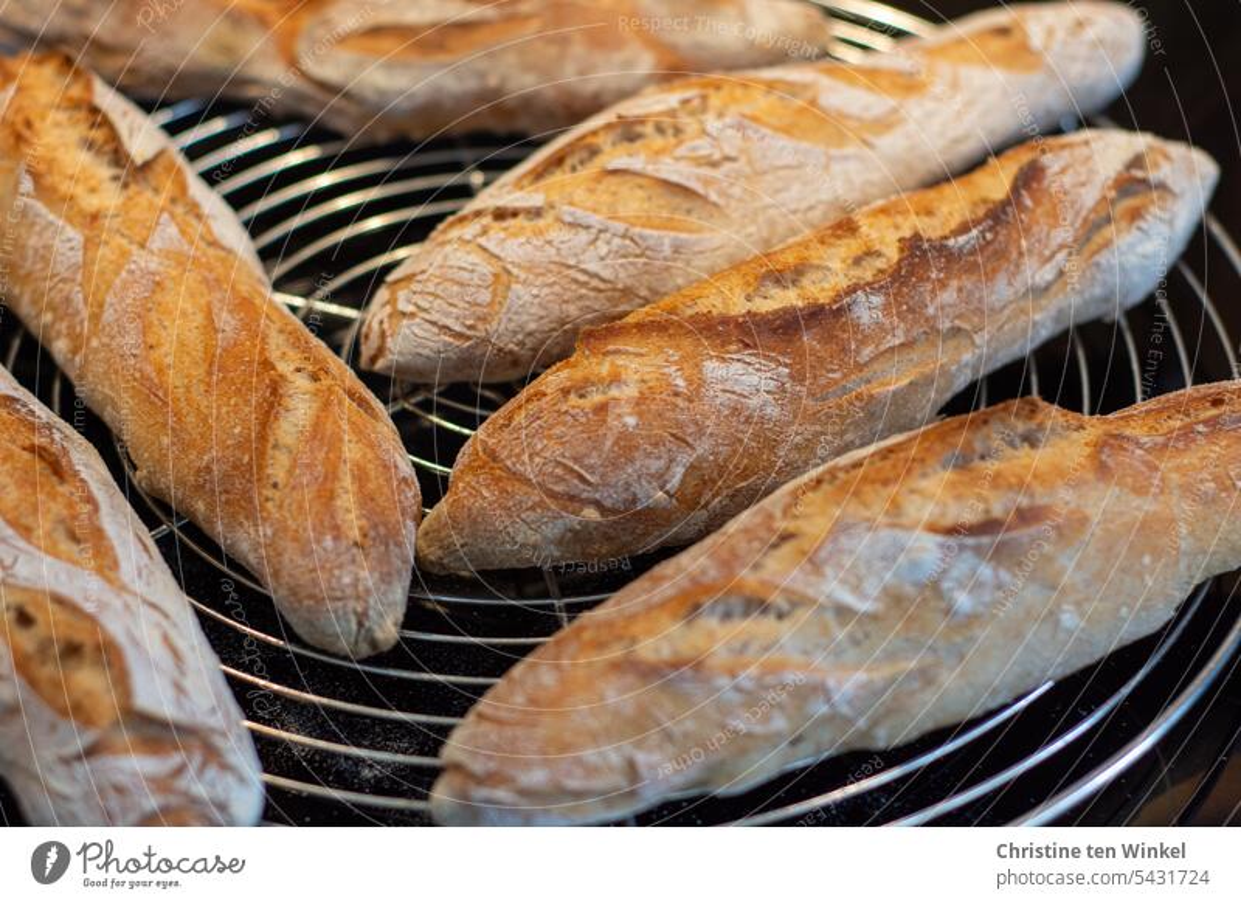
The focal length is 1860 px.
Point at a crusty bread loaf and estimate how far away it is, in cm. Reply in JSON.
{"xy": [810, 354], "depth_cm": 48.3}
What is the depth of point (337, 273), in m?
0.559
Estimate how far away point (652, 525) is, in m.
0.476
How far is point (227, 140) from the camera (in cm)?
60.2
